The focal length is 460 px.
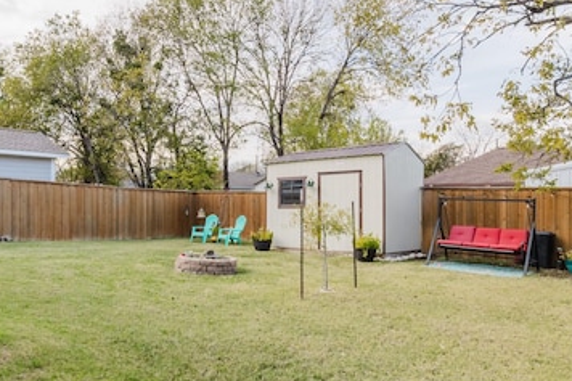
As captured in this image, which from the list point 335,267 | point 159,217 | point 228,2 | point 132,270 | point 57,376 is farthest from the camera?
point 228,2

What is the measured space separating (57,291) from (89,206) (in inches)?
332

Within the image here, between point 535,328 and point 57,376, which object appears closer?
point 57,376

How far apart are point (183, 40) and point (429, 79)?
52.6ft

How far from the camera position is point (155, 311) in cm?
467

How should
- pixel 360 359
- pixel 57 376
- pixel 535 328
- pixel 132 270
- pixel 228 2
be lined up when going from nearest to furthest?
pixel 57 376, pixel 360 359, pixel 535 328, pixel 132 270, pixel 228 2

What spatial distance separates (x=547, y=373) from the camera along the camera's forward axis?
3.64m

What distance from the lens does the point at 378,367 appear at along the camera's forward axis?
350 centimetres

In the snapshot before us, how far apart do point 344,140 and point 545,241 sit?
1144cm

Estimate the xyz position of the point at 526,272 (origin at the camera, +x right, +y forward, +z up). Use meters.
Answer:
(4.21, 8.77, -1.47)

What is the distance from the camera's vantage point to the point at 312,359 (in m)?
3.57

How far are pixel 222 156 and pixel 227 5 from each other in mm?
6627

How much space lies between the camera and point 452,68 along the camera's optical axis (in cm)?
597

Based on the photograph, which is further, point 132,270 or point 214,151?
point 214,151

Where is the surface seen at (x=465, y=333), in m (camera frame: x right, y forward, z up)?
(1.66, 4.57, -1.35)

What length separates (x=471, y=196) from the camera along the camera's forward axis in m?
10.7

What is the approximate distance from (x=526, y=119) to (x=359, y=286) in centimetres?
298

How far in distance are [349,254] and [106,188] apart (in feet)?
24.5

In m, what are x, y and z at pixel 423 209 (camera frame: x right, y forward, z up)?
(3.26, 11.69, -0.48)

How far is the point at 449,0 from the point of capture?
5.73 metres

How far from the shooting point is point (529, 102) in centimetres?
554

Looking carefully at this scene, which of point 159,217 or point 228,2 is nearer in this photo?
point 159,217

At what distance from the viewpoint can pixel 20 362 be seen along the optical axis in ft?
9.51
